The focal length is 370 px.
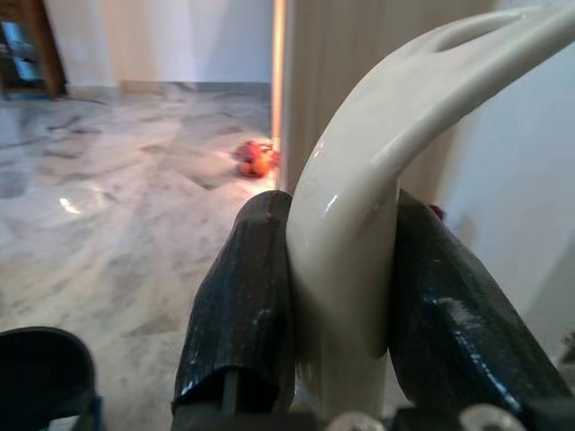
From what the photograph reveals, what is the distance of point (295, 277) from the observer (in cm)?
6.6

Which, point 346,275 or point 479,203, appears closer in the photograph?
point 346,275

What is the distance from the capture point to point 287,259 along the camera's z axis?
0.219ft

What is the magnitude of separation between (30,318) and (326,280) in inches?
49.54

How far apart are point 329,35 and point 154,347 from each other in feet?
2.995

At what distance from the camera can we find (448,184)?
3.476 ft

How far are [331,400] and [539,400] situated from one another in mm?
43

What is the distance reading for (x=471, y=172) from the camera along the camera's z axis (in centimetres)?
94.7

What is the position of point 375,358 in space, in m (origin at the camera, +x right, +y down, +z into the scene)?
(0.018, 0.030, 0.073)

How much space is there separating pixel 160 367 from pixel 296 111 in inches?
29.50

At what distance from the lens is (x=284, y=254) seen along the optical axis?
0.218ft

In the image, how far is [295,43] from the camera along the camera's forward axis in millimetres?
881

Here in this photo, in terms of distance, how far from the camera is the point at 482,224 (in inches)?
35.67

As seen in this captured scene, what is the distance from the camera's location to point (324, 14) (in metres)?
0.849

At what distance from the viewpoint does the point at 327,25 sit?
860 mm

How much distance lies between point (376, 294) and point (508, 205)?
89.7 centimetres

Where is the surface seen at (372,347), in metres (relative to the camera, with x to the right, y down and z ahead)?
(0.016, 0.027, 0.071)

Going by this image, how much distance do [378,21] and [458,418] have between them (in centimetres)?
93.7

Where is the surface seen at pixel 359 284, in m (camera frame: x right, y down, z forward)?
(0.012, 0.013, 0.063)
